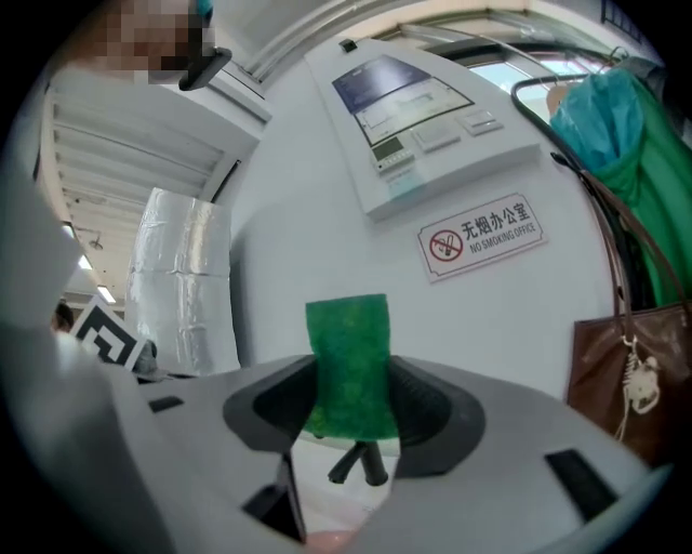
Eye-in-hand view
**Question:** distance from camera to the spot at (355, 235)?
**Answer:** 40.3 centimetres

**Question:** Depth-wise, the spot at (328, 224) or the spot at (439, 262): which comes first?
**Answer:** The spot at (439, 262)

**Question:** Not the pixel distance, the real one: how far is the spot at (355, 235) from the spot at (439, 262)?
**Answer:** 20.9 centimetres

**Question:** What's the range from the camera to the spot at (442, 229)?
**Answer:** 30.3 centimetres

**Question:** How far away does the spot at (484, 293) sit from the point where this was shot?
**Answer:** 24.9 centimetres

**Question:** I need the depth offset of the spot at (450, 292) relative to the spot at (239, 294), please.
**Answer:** -36.2 centimetres

